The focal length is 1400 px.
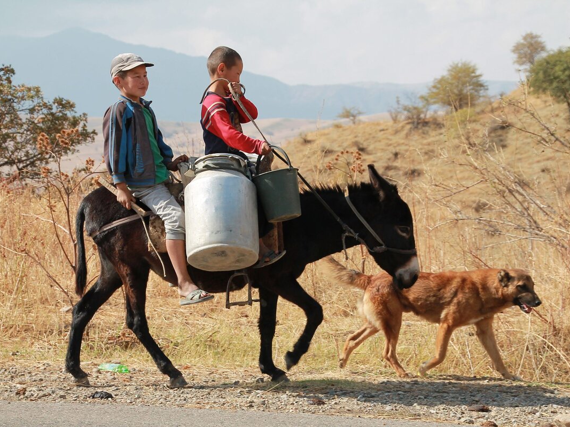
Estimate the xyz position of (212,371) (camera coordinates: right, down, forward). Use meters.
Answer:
(-0.72, 1.58, 13.97)

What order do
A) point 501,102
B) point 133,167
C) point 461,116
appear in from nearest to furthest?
point 133,167 < point 501,102 < point 461,116

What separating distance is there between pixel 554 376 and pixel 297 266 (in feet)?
12.3

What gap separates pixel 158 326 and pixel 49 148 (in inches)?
105

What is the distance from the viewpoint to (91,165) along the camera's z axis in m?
20.4

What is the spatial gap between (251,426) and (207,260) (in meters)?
2.17

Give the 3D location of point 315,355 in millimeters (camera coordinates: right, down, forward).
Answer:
(355, 1626, 16076)

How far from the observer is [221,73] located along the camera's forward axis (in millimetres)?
12175

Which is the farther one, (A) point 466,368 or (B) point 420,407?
(A) point 466,368

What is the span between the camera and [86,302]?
1285 centimetres

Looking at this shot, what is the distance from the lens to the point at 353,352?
657 inches

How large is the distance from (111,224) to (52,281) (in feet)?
24.5

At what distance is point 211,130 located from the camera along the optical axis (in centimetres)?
1218

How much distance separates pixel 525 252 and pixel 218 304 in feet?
14.6

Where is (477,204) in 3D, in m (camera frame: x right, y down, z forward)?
(5.72, -0.28, 41.65)

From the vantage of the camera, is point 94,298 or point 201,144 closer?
point 94,298

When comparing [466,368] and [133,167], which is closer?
[133,167]

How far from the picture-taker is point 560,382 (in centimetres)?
1336

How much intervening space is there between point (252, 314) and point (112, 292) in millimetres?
6218

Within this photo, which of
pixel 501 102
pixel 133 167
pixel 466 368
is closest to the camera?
pixel 133 167

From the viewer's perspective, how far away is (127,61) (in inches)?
484

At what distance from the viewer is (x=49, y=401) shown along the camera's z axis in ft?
35.4

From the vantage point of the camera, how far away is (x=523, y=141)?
5882 centimetres
